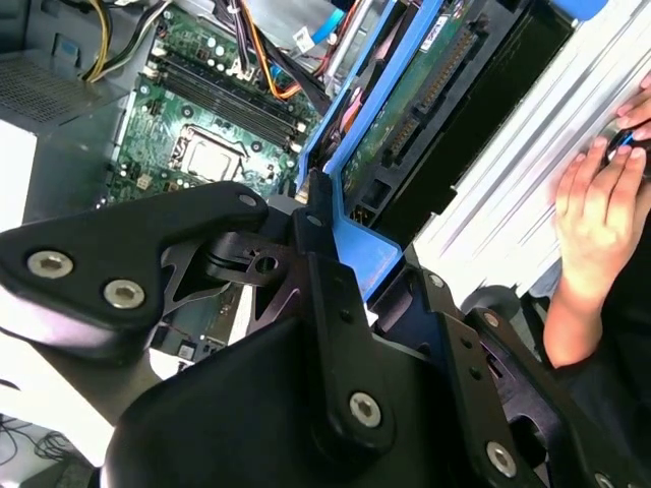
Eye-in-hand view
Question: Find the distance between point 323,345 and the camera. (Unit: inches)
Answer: 2.8 inches

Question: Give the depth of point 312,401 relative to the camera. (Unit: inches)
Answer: 2.6 inches

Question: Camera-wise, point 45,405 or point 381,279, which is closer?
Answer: point 45,405

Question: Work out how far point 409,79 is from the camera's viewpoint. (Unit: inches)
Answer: 5.1 inches

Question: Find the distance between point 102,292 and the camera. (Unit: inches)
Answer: 2.5 inches

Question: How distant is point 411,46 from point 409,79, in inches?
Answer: 0.5 inches

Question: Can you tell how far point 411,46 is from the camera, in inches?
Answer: 5.2 inches

